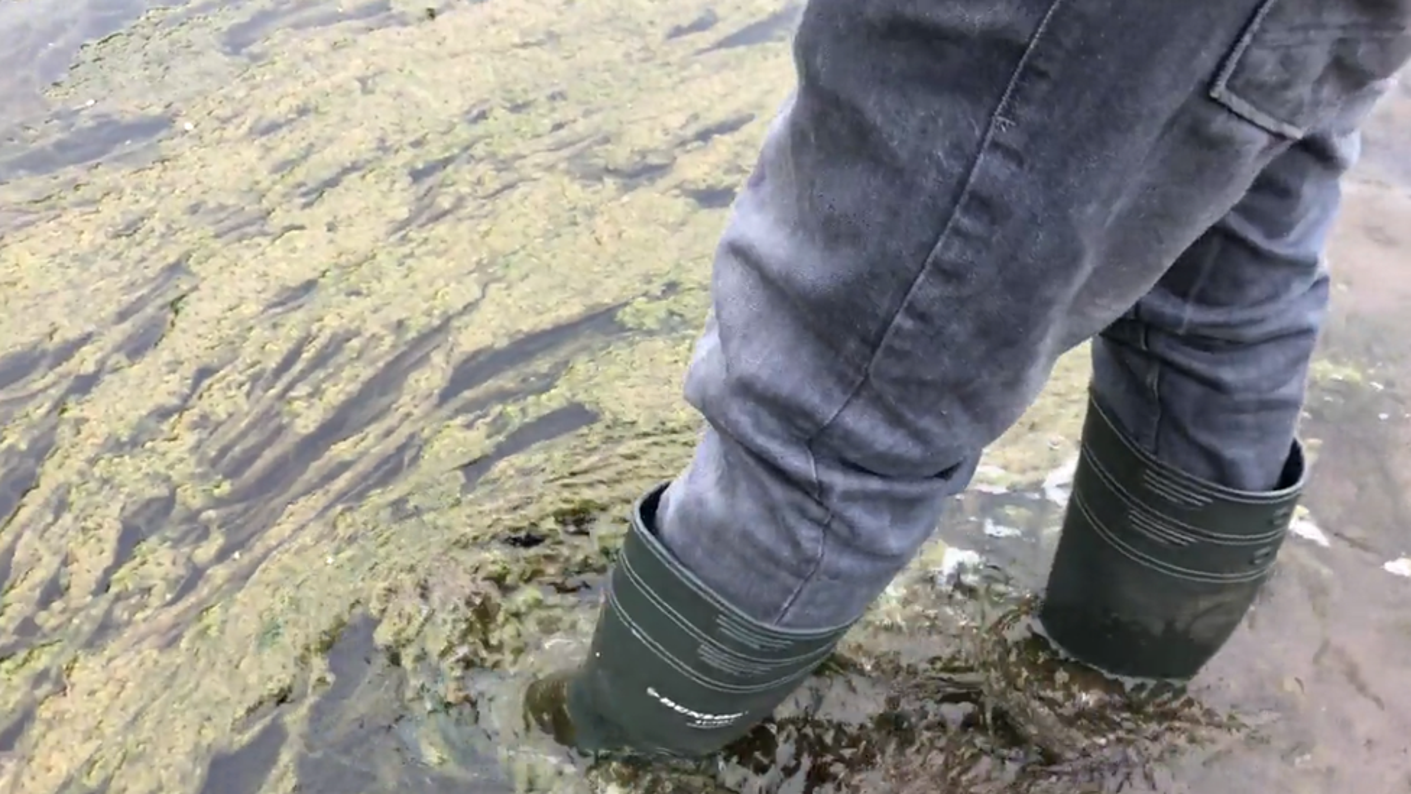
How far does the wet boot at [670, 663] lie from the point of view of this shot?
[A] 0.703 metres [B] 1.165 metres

[B]

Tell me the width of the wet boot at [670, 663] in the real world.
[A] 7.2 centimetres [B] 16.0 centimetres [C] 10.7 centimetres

[B]

